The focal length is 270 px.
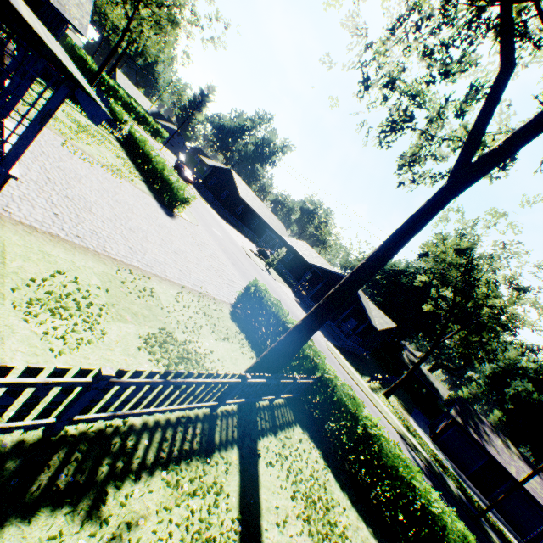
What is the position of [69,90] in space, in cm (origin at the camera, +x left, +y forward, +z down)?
(422, 566, -378)

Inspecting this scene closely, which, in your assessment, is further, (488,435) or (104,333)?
(488,435)

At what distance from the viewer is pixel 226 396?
650cm

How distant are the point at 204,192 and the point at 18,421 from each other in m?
45.5

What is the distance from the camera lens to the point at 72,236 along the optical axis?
7891 mm

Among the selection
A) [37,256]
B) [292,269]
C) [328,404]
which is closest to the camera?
[37,256]

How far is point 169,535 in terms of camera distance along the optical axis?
3.91 metres

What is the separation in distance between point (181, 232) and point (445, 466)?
28.6m

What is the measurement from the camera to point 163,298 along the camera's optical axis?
9.10 meters

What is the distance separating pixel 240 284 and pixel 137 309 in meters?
10.8

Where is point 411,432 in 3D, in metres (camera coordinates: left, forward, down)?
(-12.37, 23.92, 14.17)

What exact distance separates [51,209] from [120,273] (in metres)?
2.82

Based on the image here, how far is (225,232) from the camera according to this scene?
32750 millimetres

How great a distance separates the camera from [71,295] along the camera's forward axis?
20.0 ft

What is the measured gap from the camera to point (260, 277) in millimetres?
26703

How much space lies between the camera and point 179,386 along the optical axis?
5.05 m

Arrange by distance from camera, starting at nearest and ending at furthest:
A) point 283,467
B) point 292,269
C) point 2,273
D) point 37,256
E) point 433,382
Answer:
point 2,273 < point 37,256 < point 283,467 < point 292,269 < point 433,382

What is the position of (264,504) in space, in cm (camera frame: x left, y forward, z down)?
(15, 564, 484)

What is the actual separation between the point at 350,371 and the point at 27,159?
2476 cm

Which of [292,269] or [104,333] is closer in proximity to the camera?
[104,333]

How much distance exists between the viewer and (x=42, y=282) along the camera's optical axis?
574 cm

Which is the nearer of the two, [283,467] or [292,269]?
[283,467]

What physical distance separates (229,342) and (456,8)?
46.5 feet
